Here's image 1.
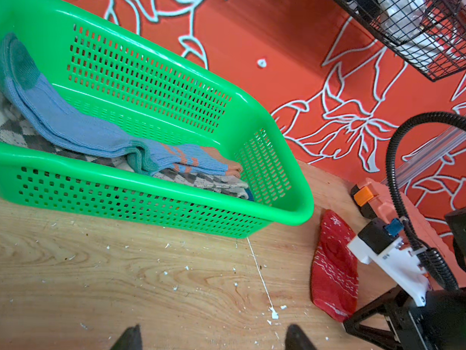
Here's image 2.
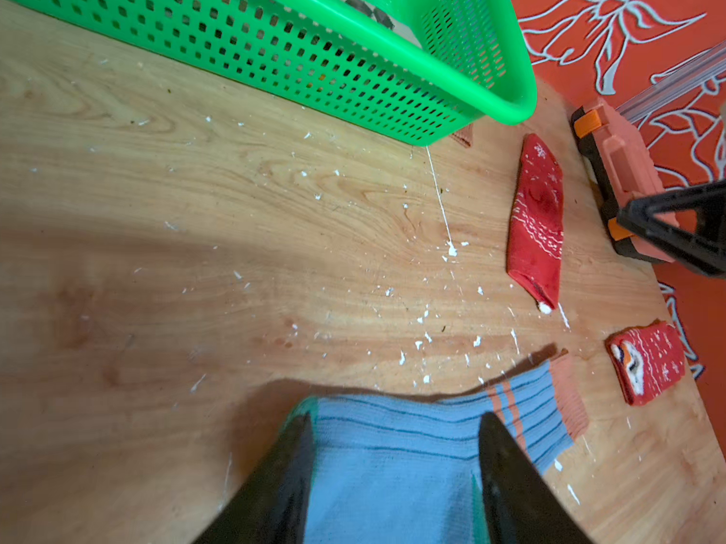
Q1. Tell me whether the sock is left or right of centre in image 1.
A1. Left

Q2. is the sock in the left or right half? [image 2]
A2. Right

